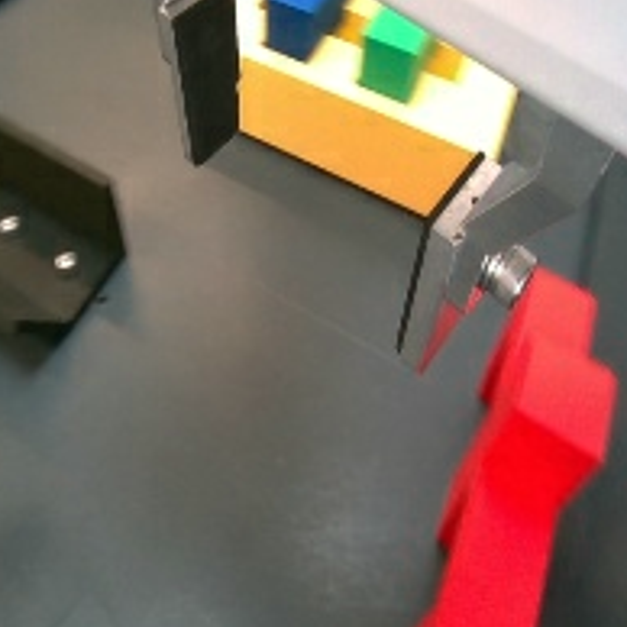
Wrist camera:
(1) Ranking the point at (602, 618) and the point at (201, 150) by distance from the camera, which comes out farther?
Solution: the point at (602, 618)
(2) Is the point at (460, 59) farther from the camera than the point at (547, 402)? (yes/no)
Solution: yes
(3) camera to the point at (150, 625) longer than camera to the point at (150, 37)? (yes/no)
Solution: no
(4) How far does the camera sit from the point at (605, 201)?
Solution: approx. 0.368 metres
